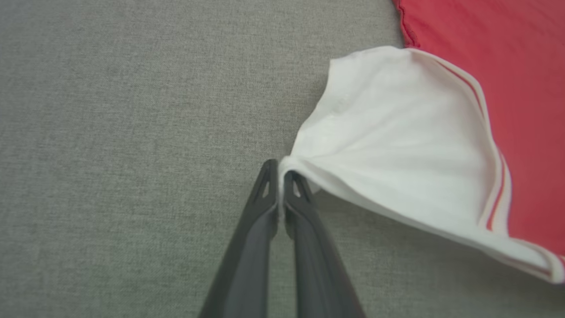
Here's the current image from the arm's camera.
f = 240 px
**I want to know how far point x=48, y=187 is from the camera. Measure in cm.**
roughly 11.7cm

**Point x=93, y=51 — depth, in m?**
roughly 0.152m

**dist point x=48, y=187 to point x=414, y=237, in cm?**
roughly 19.5cm

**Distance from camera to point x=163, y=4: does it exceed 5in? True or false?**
true

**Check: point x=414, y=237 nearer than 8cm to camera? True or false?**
false

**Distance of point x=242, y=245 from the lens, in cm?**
roughly 6.6cm

